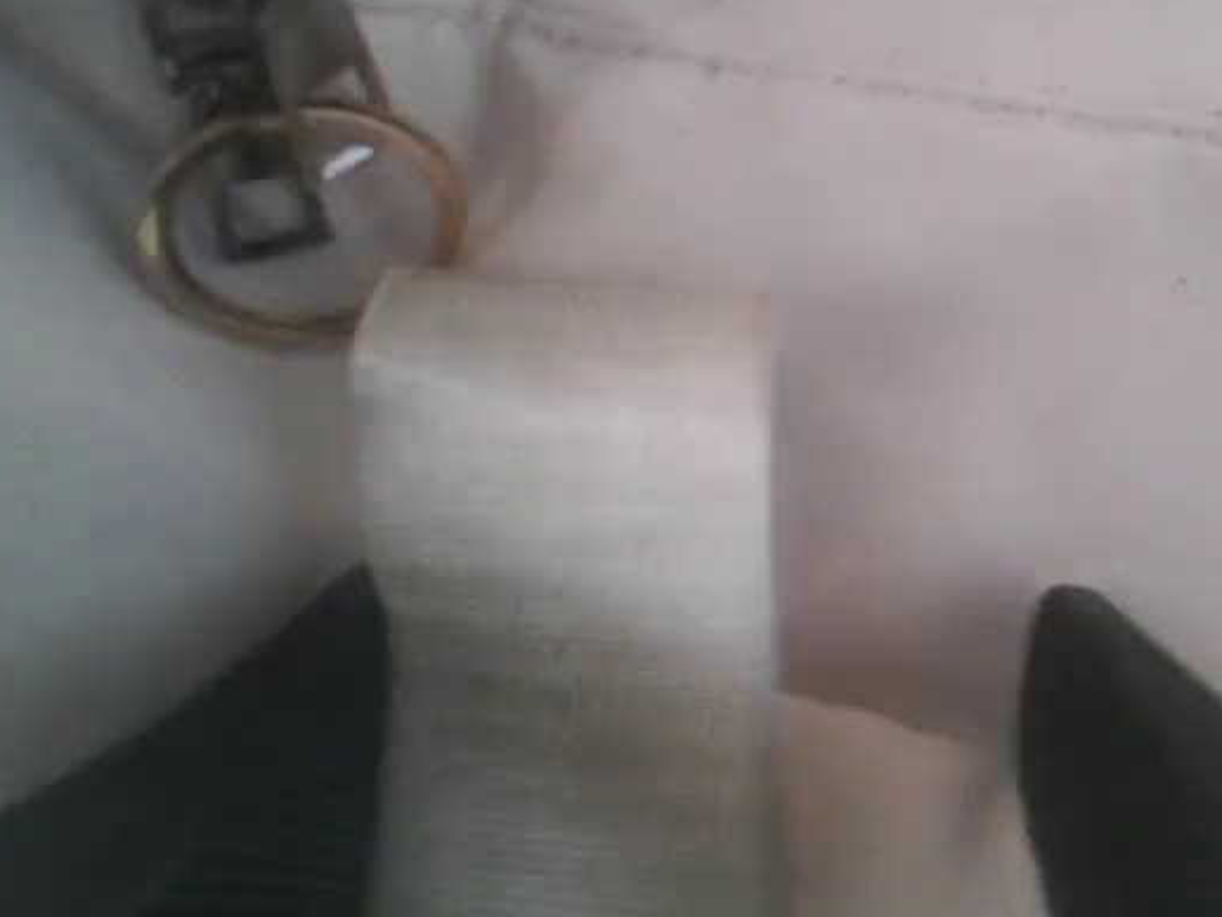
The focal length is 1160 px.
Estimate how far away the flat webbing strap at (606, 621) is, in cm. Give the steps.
True span ≈ 3.5 cm
Opposite edges: (388, 626), (776, 618)
Apparent span = sqrt((776 - 388)^2 + (626 - 618)^2) = 388 px
Depth = focal length * true span / apparent span = 1160 * 3.5 / 388 = 10.5 cm
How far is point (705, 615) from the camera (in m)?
0.107
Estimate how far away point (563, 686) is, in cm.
10.8
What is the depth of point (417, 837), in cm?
10.6
